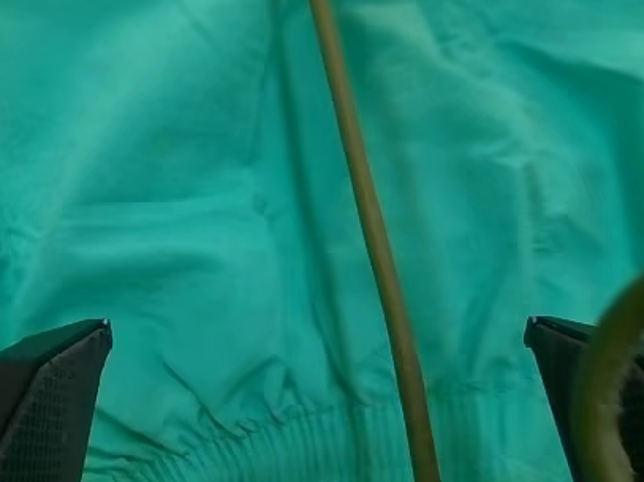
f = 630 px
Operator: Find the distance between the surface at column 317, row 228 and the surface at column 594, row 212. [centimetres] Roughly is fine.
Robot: 7 centimetres.
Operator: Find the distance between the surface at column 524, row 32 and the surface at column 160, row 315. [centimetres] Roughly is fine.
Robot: 13 centimetres.
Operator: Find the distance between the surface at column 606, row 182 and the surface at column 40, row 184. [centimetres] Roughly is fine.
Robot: 14 centimetres.
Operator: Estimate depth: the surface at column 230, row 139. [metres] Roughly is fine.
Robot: 0.15 metres.
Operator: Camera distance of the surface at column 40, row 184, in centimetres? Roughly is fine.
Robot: 14 centimetres.
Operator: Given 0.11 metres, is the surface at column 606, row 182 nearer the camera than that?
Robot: No.
